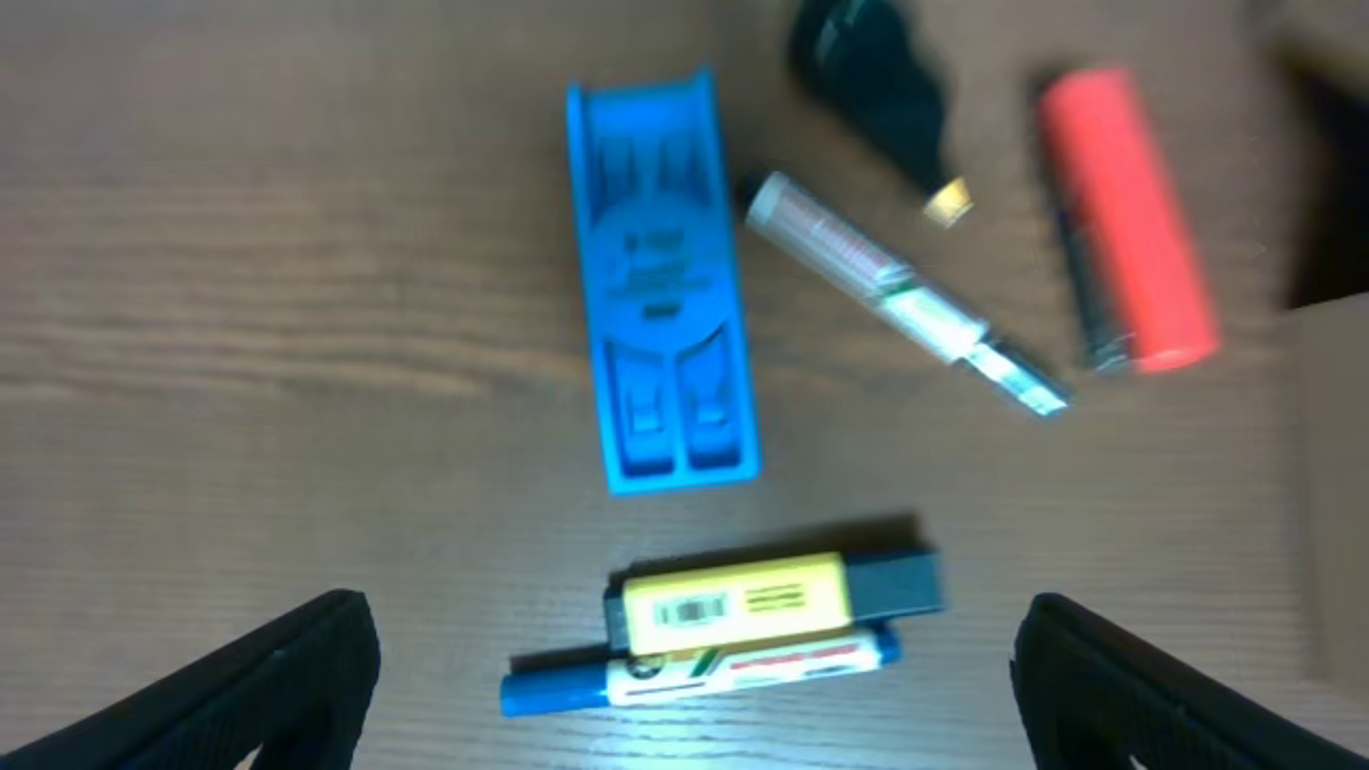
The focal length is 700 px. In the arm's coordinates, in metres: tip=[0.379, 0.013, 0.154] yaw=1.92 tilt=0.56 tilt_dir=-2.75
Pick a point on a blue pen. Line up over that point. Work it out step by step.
Blue pen: at (664, 676)
Where the gripper would land: (697, 523)
Offset right in the picture ≈ -0.011 m
Offset up in the picture ≈ -0.050 m
Picture right, in the arm's axes = (cos(yaw), sin(yaw)) = (cos(1.92), sin(1.92)) = (-0.342, 0.940)
Picture up, in the arm's axes = (-sin(yaw), cos(yaw)) = (-0.940, -0.342)
Move = offset right × picture right + offset up × picture up = -0.011 × (-0.342, 0.940) + (-0.050) × (-0.940, -0.342) = (0.051, 0.007) m
New position = tip + move = (0.379, 0.013) + (0.051, 0.007) = (0.430, 0.020) m
Length of the move = √(0.051² + 0.007²) = 0.051 m
Lined up to begin with (within 0.02 m)? 0.051 ≥ 0.02, so no
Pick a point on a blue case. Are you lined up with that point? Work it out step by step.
Blue case: at (649, 178)
Where the gripper would land: (697, 523)
Offset right in the picture ≈ -0.019 m
Offset up in the picture ≈ 0.124 m
Picture right, in the arm's axes = (cos(yaw), sin(yaw)) = (cos(1.92), sin(1.92)) = (-0.342, 0.940)
Picture up, in the arm's axes = (-sin(yaw), cos(yaw)) = (-0.940, -0.342)
Move = offset right × picture right + offset up × picture up = -0.019 × (-0.342, 0.940) + 0.124 × (-0.940, -0.342) = (-0.110, -0.060) m
New position = tip + move = (0.379, 0.013) + (-0.110, -0.060) = (0.269, -0.047) m
Length of the move = √((-0.110)² + (-0.060)²) = 0.125 m
Lined up (within 0.02 m)? 0.125 ≥ 0.02, so no
